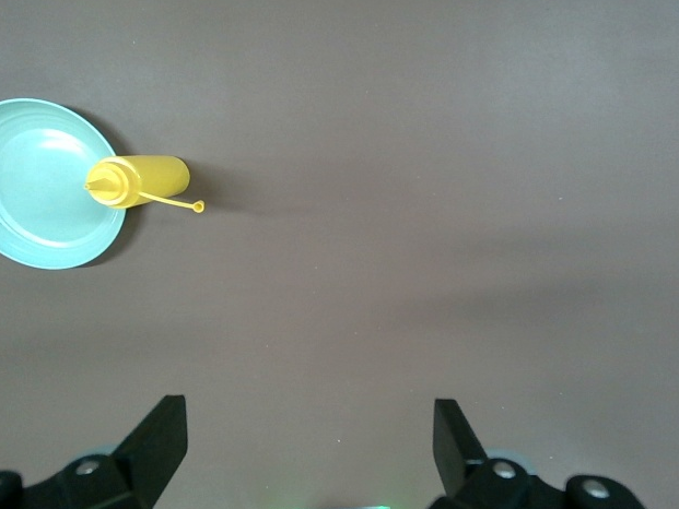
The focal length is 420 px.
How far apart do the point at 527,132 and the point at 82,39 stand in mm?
533

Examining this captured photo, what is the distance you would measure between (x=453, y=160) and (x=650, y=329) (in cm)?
36.9

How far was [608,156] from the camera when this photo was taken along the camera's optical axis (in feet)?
1.71

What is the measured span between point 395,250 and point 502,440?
0.33 meters

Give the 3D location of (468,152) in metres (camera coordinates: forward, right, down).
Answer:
(0.517, 0.158, -0.125)

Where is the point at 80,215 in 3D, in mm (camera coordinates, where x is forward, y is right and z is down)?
(522, -321, -48)

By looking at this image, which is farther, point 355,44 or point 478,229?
point 478,229

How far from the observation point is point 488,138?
0.51 meters

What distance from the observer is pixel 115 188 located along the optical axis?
37.1 centimetres

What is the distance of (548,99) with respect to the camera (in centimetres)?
50.4

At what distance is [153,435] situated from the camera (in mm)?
124

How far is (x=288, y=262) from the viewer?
0.55 metres

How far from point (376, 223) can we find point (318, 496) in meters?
0.42

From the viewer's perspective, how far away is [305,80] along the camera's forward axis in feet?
1.62

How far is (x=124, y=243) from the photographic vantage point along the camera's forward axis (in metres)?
0.54

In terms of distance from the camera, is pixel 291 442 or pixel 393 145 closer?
pixel 393 145

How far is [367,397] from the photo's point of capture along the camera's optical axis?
23.46 inches

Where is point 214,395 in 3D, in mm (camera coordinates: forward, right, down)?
(593, -175, 199)

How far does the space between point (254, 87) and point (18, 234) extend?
0.34 m

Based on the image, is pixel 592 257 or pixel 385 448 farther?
pixel 385 448

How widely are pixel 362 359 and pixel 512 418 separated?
0.786 ft
